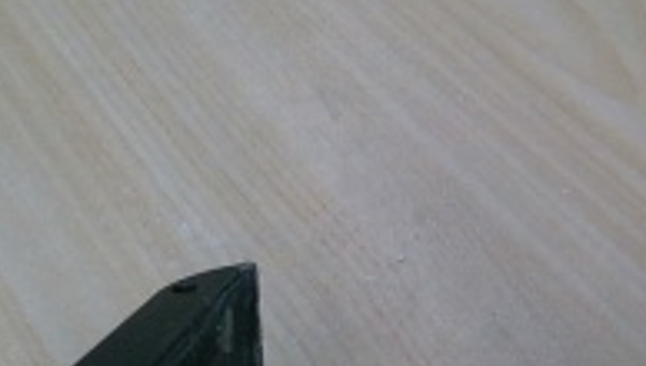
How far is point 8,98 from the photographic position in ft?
0.532

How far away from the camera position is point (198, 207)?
0.148 meters

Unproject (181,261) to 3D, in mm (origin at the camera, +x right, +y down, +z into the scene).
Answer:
(-25, 15, 142)

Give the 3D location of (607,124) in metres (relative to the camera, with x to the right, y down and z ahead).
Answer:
(0.064, -0.014, 0.156)

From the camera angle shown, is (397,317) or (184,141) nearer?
(397,317)

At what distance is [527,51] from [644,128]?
33 mm

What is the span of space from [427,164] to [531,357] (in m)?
0.046

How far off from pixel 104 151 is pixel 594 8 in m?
0.117

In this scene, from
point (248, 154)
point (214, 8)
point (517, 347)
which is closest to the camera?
point (517, 347)

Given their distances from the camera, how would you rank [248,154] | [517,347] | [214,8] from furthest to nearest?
[214,8], [248,154], [517,347]

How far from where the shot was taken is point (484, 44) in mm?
169

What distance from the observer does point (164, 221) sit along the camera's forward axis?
0.146 m

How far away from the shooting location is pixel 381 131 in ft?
0.512

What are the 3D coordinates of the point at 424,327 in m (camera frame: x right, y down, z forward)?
(0.019, 0.027, 0.132)

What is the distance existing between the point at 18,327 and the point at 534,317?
0.092m

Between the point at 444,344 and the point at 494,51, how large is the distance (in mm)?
73

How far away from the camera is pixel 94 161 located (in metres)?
0.154

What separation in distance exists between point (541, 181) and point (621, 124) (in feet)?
0.084

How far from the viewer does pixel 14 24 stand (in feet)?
0.567

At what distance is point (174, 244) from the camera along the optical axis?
0.143 metres

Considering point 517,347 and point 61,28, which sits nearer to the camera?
point 517,347

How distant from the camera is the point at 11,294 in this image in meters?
0.139

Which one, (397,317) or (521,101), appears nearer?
(397,317)
